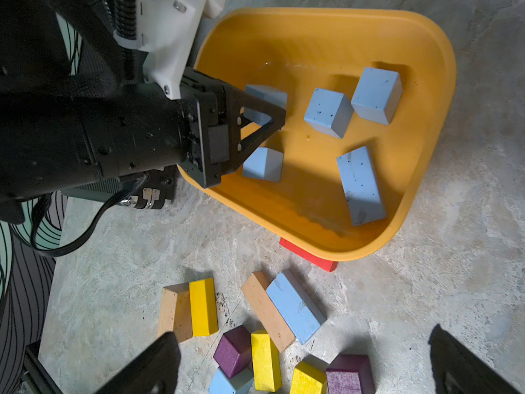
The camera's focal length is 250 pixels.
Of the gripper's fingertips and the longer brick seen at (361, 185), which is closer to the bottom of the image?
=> the gripper's fingertips
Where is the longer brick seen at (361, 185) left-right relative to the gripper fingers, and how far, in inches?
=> 2.0 inches to the right
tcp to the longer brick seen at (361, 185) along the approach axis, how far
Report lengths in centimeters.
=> 13.8 centimeters
